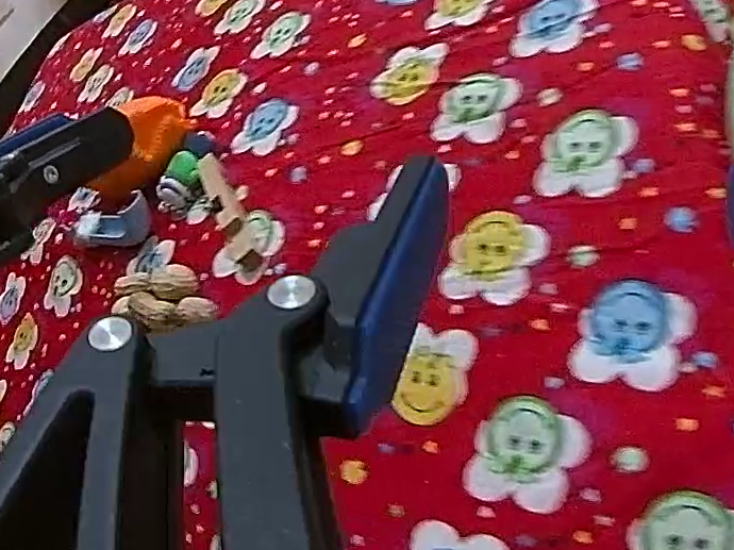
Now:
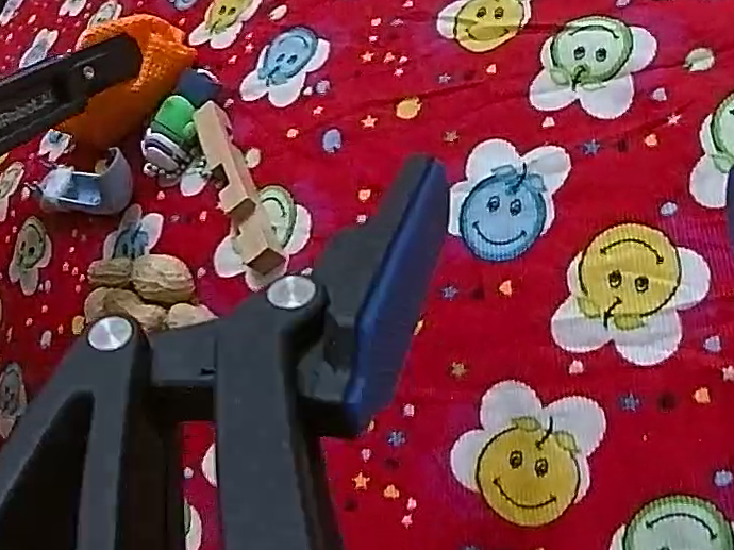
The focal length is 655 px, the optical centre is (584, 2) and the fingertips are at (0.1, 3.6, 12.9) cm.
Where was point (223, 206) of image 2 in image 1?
[220, 227]
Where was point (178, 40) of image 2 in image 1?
[182, 114]
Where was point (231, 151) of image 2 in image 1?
[226, 188]
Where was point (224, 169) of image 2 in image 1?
[221, 200]
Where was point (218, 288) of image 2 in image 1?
[219, 289]
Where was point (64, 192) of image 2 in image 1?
[94, 230]
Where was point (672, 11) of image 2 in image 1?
[533, 64]
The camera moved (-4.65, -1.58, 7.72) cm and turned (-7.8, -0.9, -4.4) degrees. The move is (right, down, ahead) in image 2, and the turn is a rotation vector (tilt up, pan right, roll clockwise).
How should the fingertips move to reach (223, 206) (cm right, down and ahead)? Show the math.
Match in image 1: (220, 227)
Lens distortion: too large to triangulate
Depth by eye ≈ 19.0 cm
Right of the camera ≈ -12.3 cm
Down from the camera ≈ 6.9 cm
From the fingertips = (right, down, depth) - fingertips = (-12.3, 6.9, 19.0) - (0.1, 3.6, 12.9) = (-12.4, 3.3, 6.1) cm
Between the fingers? no
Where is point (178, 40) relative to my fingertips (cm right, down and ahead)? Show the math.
Match in image 1: (182, 114)
Lens distortion: too large to triangulate
Depth by eye ≈ 24.7 cm
Right of the camera ≈ -17.8 cm
Down from the camera ≈ 1.7 cm
From the fingertips = (right, down, depth) - fingertips = (-17.8, 1.7, 24.7) - (0.1, 3.6, 12.9) = (-17.9, -1.9, 11.8) cm
Between the fingers? no
